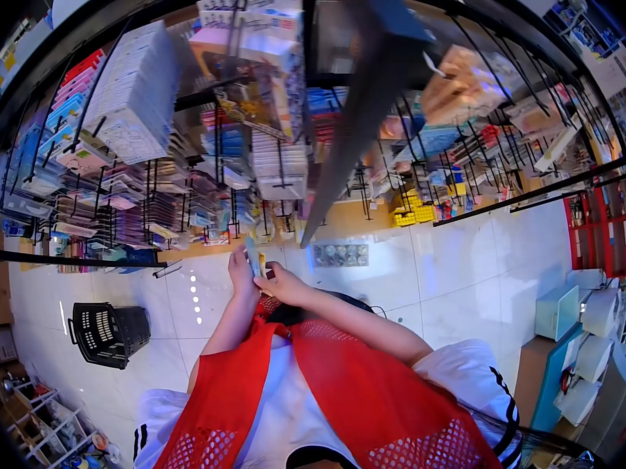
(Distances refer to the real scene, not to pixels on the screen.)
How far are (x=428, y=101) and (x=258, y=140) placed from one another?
1.023 ft

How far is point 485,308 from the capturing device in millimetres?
1396

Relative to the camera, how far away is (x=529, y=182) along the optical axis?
65.2 cm

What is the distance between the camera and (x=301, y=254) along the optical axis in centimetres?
131.4

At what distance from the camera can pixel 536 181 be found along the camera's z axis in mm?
634

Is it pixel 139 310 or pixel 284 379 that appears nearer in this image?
pixel 284 379

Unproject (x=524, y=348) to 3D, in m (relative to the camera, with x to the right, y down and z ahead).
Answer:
(1.858, 1.017, 1.312)

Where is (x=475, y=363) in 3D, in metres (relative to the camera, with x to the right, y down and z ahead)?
(0.195, 0.156, 0.211)

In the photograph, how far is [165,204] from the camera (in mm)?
719

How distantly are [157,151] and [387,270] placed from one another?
5.829 ft

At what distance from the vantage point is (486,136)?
0.490 m

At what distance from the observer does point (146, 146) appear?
24.4cm

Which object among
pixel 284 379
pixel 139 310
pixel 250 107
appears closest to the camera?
pixel 284 379

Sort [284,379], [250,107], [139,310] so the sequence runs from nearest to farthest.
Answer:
[284,379] < [250,107] < [139,310]

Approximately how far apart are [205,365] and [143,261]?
1.019m

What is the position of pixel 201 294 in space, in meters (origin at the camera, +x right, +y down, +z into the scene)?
(-1.517, 0.810, 2.959)

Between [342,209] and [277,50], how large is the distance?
1161 millimetres

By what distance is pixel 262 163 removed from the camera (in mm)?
408

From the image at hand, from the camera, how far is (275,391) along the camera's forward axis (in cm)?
21.6

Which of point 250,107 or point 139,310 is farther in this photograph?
point 139,310

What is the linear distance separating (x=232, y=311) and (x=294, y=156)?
0.298m

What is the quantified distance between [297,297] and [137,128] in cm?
35.2
